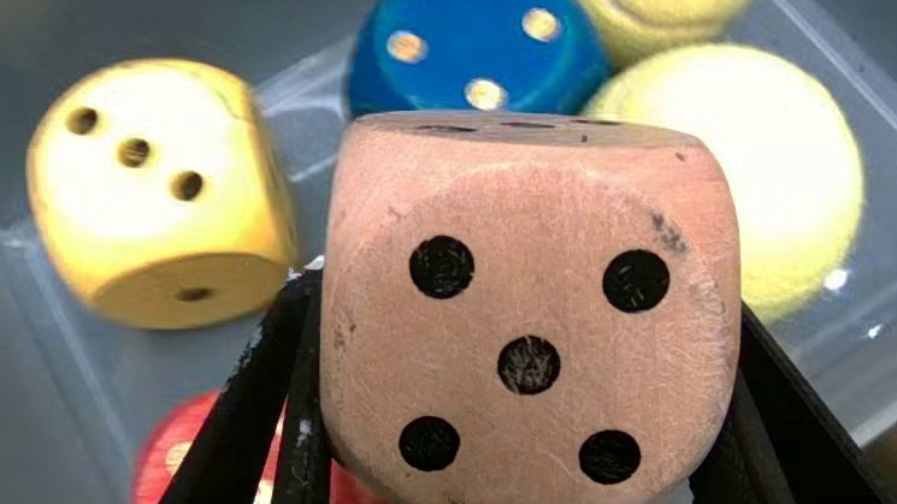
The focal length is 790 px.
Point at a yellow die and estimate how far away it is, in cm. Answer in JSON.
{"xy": [155, 195], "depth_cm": 16.3}
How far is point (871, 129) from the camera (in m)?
0.224
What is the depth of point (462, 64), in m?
0.150
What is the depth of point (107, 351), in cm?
21.3
